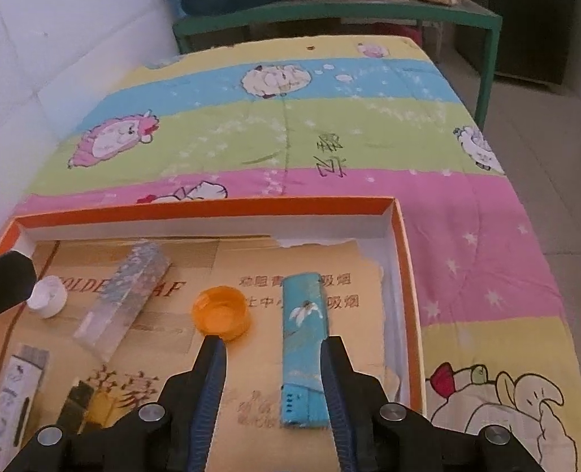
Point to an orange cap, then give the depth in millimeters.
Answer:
(220, 312), 182 millimeters

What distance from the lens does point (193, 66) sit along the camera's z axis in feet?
1.579

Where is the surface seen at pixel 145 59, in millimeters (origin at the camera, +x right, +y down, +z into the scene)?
(-294, -370, 610)

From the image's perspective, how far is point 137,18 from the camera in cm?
56.0

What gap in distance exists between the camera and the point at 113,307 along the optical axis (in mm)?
173

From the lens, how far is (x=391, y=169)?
0.262 metres

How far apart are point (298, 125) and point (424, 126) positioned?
119mm

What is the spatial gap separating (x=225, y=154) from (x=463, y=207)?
199 millimetres

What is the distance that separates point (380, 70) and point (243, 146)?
0.224m

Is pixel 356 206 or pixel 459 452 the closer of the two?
pixel 459 452

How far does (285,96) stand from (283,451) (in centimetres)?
33.8

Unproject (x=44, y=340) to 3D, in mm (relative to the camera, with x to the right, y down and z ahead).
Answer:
(-160, 67, 180)

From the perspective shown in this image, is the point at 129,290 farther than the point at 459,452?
Yes

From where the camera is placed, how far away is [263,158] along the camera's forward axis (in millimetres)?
284

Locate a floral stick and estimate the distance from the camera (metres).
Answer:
(124, 301), 0.177 metres

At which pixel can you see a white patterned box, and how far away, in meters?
[11,405], 0.140 meters

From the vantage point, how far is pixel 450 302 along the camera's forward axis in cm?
18.2

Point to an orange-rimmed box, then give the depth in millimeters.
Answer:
(406,264), 165 millimeters

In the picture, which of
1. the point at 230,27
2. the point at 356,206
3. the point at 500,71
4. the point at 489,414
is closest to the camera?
the point at 489,414

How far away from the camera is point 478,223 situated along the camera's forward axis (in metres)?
0.218

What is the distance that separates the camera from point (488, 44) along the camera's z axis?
0.677 meters

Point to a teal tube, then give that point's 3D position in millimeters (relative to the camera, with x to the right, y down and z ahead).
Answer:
(303, 349), at (6, 53, 157)

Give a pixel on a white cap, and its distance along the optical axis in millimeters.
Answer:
(47,294), 194 millimeters
